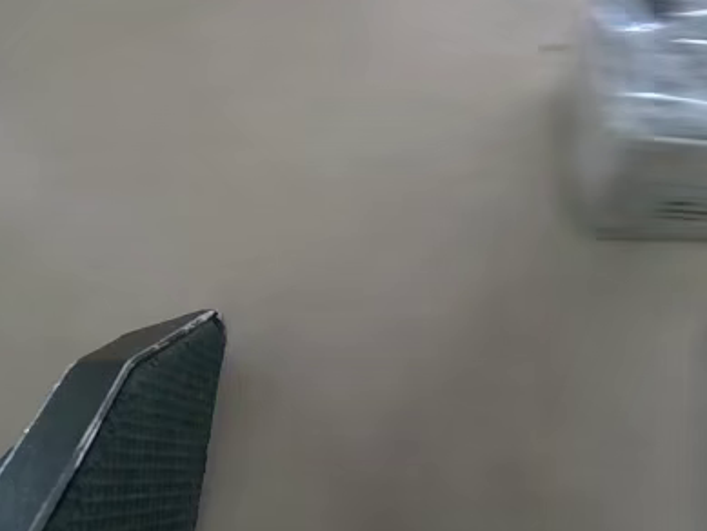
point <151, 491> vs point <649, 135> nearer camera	point <151, 491>
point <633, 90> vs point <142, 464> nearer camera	point <142, 464>
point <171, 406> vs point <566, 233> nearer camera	point <171, 406>
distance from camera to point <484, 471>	90 mm
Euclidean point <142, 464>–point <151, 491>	3 mm
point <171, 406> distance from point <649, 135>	75 mm
